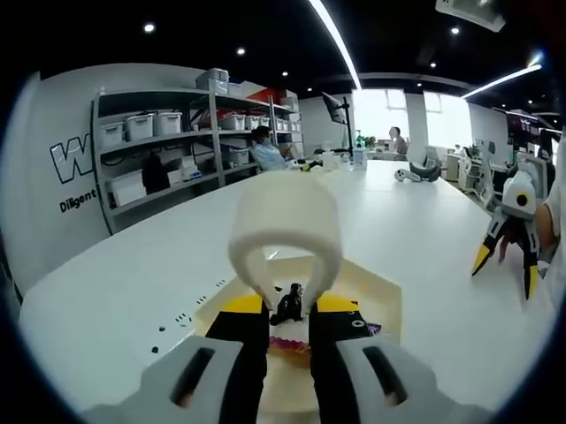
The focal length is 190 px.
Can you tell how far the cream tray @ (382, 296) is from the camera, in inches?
~6.8 inches

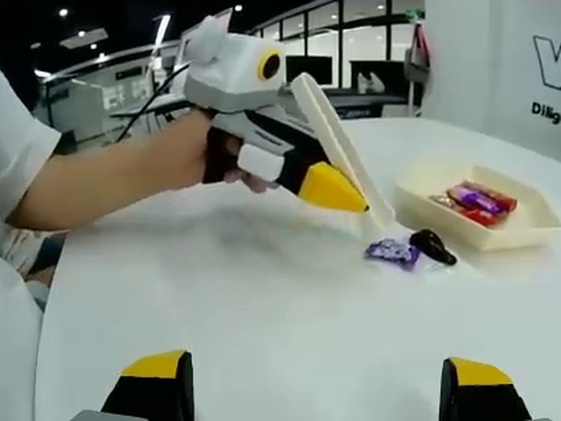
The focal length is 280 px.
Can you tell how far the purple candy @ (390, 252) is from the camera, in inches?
~8.4 inches

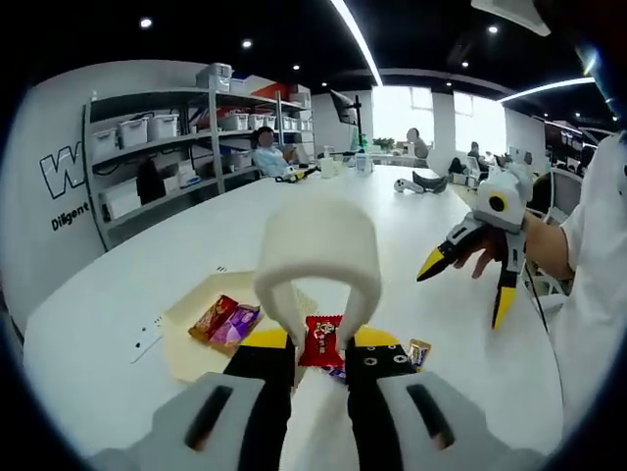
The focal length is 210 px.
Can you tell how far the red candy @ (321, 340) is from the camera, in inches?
~5.1 inches

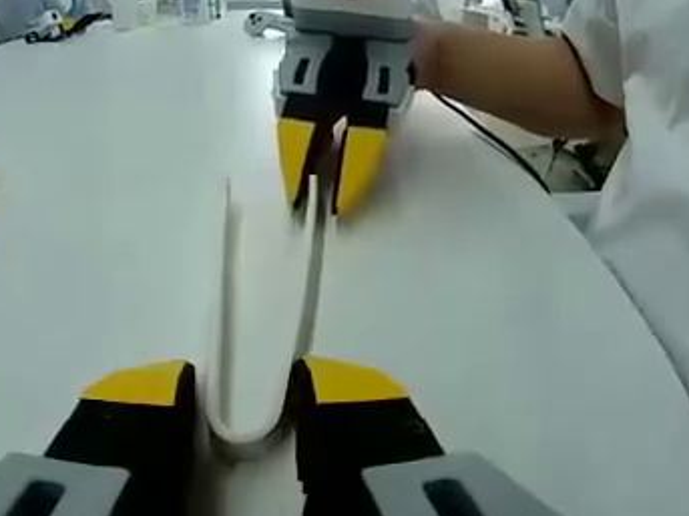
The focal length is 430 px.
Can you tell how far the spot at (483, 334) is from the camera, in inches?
~6.2 inches

